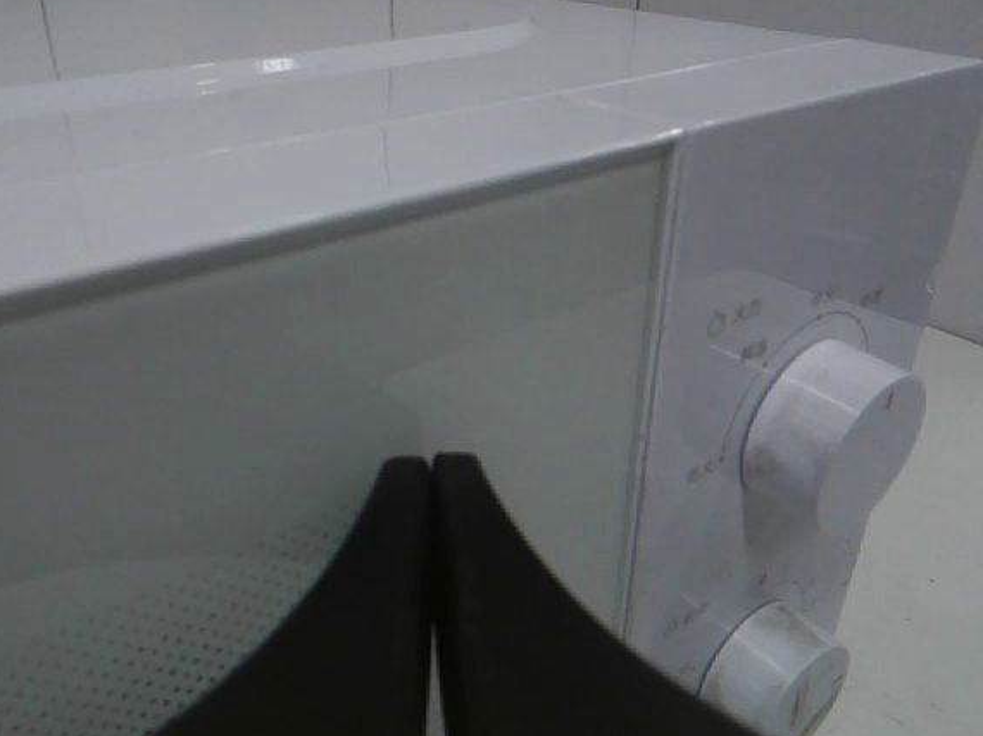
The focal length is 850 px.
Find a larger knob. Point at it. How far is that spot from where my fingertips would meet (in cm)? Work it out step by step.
Where the fingertips would meet: at (427, 556), depth ≈ 12.1 cm
Larger knob: at (835, 423), depth ≈ 15.9 cm
Forward = object depth − fingertip depth = 15.9 − 12.1 = 3.8 cm
Right of the fingertips ≈ 7.5 cm
Down from the fingertips ≈ -1.5 cm
Total distance = √(forward² + right² + down²) = √(3.8² + 7.5² + (-1.5)²) = 8.5 cm
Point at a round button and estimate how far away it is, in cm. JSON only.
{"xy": [778, 671], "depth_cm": 19.3}
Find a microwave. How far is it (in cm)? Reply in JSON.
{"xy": [237, 240], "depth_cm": 9.4}
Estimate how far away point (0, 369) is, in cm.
8.5
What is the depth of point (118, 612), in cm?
10.2
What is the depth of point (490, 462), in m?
0.132
